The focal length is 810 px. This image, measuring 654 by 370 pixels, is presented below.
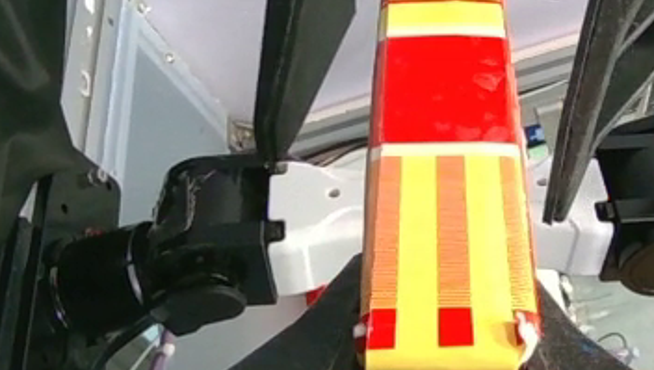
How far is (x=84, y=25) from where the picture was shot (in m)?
0.64

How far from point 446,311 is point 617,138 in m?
0.41

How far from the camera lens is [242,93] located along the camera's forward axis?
2.707ft

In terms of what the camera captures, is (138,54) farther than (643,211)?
Yes

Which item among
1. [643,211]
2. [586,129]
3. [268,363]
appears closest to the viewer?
[268,363]

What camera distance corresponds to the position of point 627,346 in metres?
2.50

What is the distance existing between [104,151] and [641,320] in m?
2.30

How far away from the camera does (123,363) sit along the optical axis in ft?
1.85

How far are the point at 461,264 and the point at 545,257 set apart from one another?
36.6 cm

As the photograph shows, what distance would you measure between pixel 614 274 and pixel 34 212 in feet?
1.15

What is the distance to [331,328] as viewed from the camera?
0.351ft

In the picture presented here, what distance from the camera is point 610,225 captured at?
16.85 inches

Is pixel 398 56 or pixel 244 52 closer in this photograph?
pixel 398 56

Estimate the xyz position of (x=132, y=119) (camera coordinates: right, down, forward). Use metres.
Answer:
(-0.149, -0.051, 0.664)

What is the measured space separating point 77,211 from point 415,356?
1.606ft

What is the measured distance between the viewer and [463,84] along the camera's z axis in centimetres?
11.7

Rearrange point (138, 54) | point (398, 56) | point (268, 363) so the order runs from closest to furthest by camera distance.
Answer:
point (268, 363), point (398, 56), point (138, 54)

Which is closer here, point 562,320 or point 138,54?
point 562,320

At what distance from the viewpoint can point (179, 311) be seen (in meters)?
0.46

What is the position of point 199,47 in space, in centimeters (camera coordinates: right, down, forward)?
(-11.4, -12.8, 77.1)

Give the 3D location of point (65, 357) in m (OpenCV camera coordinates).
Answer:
(-0.149, 0.101, 0.497)

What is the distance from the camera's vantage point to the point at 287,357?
97 mm

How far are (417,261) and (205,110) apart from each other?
27.94 inches
